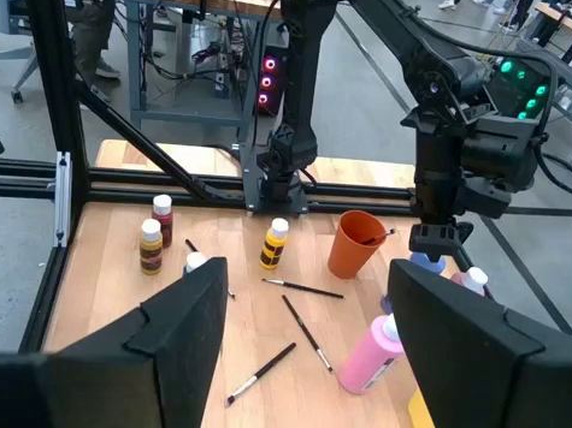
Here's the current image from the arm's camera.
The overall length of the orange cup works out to 12 cm.
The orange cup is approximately 7 cm in width.
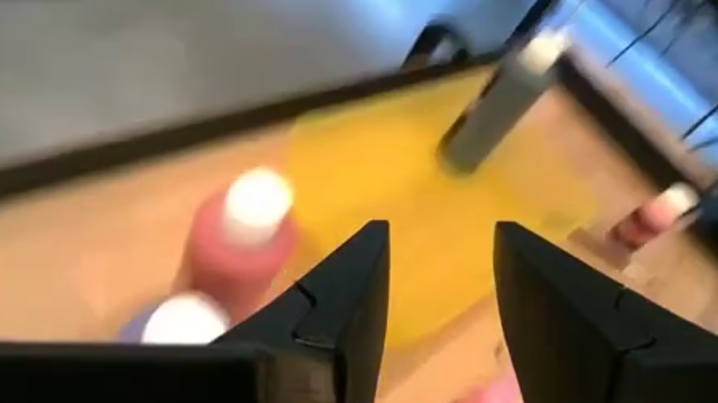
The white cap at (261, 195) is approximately 3 cm in width.
